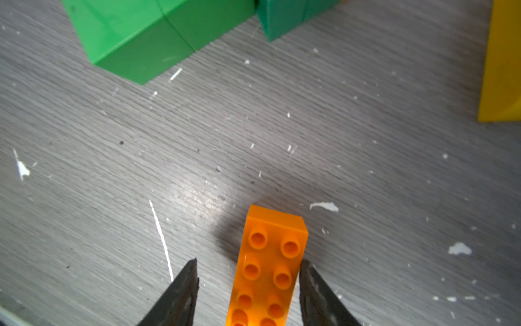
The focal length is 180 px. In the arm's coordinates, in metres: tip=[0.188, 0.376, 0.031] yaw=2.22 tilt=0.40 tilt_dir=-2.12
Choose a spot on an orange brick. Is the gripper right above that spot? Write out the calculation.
Orange brick: pixel (271, 268)
Spot straight below the gripper: (252, 268)
Gap right in the image ≈ 0.009 m
Gap up in the image ≈ 0.009 m
Image right, in the arm's axes = (cos(yaw), sin(yaw)) = (cos(2.22), sin(2.22)) = (-0.605, 0.797)
Image up, in the arm's axes = (-sin(yaw), cos(yaw)) = (-0.797, -0.605)
Move = gap right × image right + gap up × image up = 0.009 × (-0.605, 0.797) + 0.009 × (-0.797, -0.605) = (-0.013, 0.002) m
New position = tip + move = (0.188, 0.376) + (-0.013, 0.002) = (0.175, 0.378) m
Length of the move = √((-0.013)² + 0.002²) = 0.013 m
Lined up (within 0.02 m)? 0.013 < 0.02, so yes
